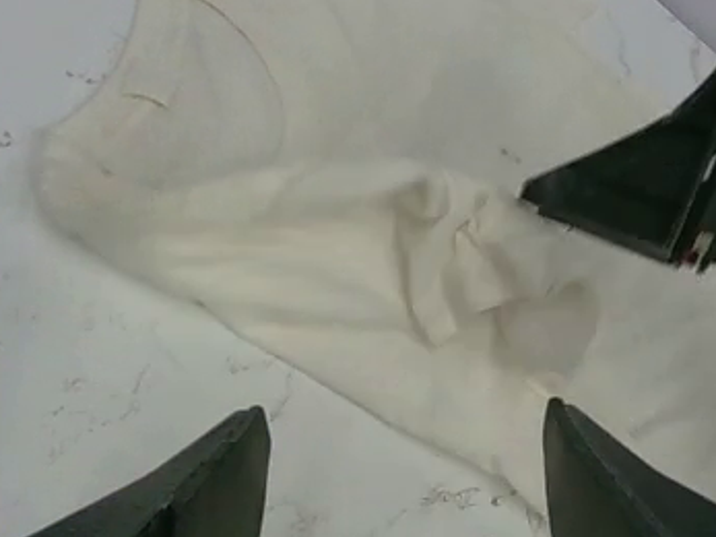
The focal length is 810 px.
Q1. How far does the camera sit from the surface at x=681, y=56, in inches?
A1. ~29.4 in.

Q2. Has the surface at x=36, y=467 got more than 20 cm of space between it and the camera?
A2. Yes.

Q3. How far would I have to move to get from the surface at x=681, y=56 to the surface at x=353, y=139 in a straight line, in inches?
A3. ~15.7 in.

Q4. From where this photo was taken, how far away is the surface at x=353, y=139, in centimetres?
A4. ~51.5 cm.

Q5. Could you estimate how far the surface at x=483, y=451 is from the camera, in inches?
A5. ~18.3 in.

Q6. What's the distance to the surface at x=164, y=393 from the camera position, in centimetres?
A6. ~39.4 cm.

